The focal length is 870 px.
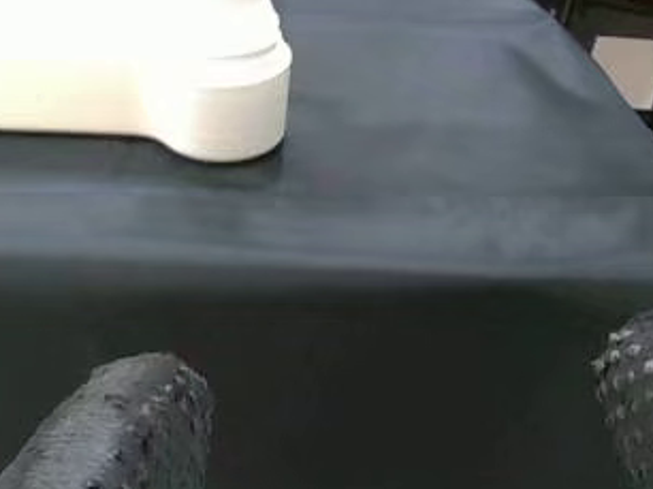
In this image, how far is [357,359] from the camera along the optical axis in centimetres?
31.5

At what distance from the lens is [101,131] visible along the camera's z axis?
364 millimetres

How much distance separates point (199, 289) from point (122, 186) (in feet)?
0.21

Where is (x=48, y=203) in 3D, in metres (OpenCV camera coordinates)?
(-0.104, -0.015, 0.330)

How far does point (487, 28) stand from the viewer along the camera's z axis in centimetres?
50.1

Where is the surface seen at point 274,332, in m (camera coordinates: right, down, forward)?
(-0.018, 0.032, 0.309)

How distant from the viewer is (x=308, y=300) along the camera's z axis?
305 mm

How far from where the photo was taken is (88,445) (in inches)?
2.94

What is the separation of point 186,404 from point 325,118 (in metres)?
0.31

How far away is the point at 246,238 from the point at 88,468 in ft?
0.82

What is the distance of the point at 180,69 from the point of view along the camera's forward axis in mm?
336

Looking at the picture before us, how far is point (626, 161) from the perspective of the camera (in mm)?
378

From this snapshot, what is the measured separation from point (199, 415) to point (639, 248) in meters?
0.26

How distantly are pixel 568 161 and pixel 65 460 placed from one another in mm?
333

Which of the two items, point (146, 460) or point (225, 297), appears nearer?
point (146, 460)

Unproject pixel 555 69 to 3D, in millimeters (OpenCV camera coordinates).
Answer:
(120, -91, 455)

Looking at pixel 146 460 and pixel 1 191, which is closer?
pixel 146 460

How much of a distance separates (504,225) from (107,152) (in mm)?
163

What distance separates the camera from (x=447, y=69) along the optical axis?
450mm

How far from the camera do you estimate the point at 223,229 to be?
12.68 inches
